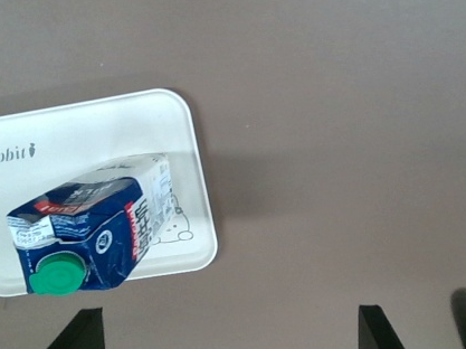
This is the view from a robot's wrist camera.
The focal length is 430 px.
In this image, the depth of the milk @ (96, 233) is roughly 0.310 metres.
Compared with the jaws, the tray @ (67, 138) is off to the left.
From the viewpoint of this photo, the tray @ (67, 138) is 0.489 metres away.
In the camera picture, the vertical way to aim at the tray @ (67, 138) is up.
To be in line with the milk @ (96, 233), the fingertips should slide 0.105 metres left.
